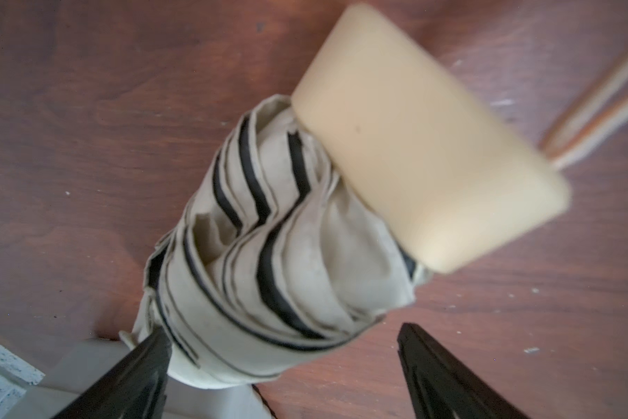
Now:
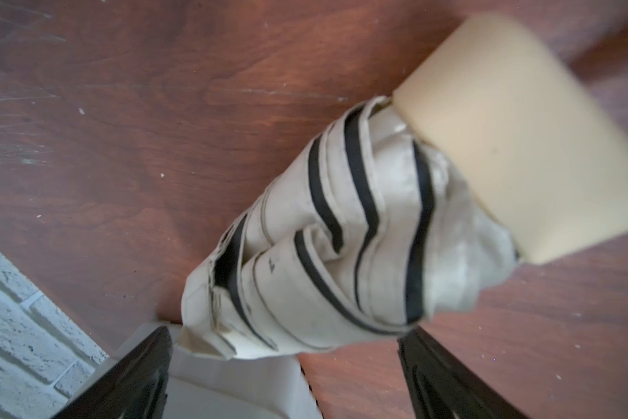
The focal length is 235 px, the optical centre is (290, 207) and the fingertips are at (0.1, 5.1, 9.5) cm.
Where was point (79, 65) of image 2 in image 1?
out of view
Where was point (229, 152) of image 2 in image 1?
[130, 170]
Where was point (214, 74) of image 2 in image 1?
[98, 95]
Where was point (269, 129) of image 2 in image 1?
[164, 150]
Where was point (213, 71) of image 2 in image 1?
[97, 92]
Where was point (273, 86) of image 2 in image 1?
[159, 109]
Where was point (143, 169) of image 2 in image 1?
[46, 187]
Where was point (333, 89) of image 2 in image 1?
[214, 114]
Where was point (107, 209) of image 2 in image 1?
[16, 228]
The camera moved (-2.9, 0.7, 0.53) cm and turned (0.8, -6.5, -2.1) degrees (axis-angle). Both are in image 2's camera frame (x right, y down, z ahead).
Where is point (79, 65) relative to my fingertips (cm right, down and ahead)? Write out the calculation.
Match in image 1: out of view, so can't triangulate
Depth by eye ≈ 10.0 cm
Right of the camera ≈ -9.0 cm
Down from the camera ≈ -5.6 cm
From the fingertips = (right, down, depth) − fingertips = (-9.0, -5.6, 10.0) − (0.1, 5.1, 9.5) = (-9.1, -10.7, 0.5) cm
Between the fingers? no
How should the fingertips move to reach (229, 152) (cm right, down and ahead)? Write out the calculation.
Match in image 1: (130, 170)
Lens distortion: small
Corrected for the turn = (130, 170) rotated by (-0.8, 6.5, 2.1) degrees = (168, 171)
Shift in x = 168 − 229 = -61 px
Pixels from centre = 168 − 290 = -122 px
Depth = (focal length × move right − pixels from centre × move ahead) ÷ shift = (235 × (-2.9) − (-122) × 0.53) ÷ (-61) = (-681.5 − (-64.66)) ÷ (-61) = -616.84 ÷ (-61) = 10.1 cm
Right of the camera ≈ -2.6 cm
Down from the camera ≈ -2.2 cm
From the fingertips = (right, down, depth) − fingertips = (-2.6, -2.2, 10.1) − (0.1, 5.1, 9.5) = (-2.7, -7.3, 0.6) cm
Between the fingers? no
